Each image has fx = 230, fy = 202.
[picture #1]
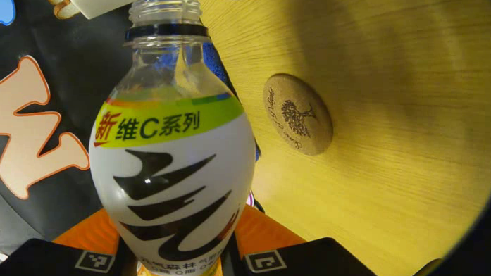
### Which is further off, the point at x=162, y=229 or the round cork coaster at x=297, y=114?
That would be the round cork coaster at x=297, y=114.

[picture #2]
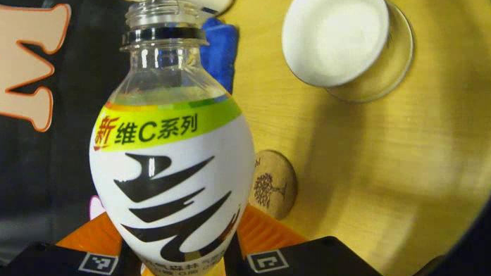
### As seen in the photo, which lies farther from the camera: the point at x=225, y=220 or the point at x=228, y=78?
The point at x=228, y=78 is more distant.

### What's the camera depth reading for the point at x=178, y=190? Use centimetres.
Around 7.2 centimeters.

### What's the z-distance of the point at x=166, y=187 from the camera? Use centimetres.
Estimated at 7.0 centimeters.

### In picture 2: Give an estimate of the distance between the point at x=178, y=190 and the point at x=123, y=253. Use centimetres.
It comes to 5.0 centimeters.

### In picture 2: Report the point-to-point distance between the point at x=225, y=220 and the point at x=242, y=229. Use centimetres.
I get 2.8 centimeters.

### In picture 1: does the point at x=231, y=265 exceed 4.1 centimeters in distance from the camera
yes

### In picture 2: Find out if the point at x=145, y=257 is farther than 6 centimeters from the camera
yes

